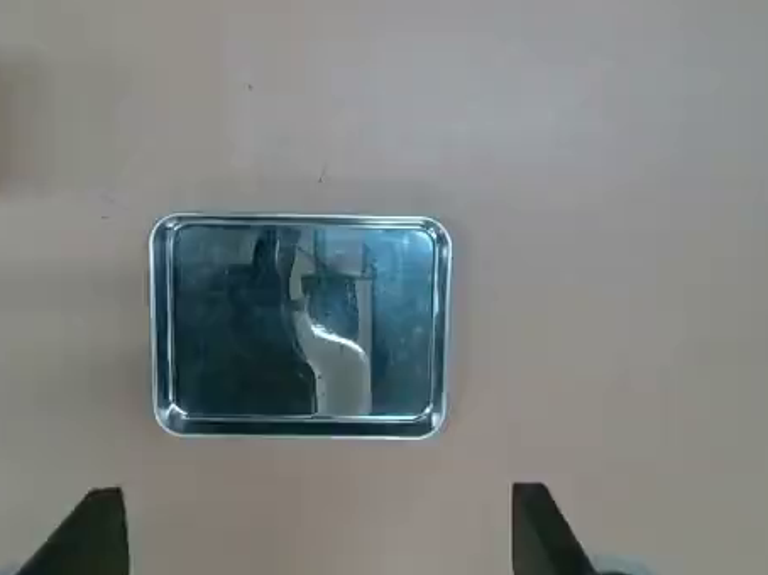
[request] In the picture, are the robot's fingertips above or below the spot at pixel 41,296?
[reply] below
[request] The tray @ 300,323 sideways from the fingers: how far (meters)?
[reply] left by 0.048 meters
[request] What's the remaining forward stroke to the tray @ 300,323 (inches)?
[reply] 17.1 inches
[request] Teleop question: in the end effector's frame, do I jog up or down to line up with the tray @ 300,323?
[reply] down
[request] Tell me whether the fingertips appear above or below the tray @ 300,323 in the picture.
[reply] below
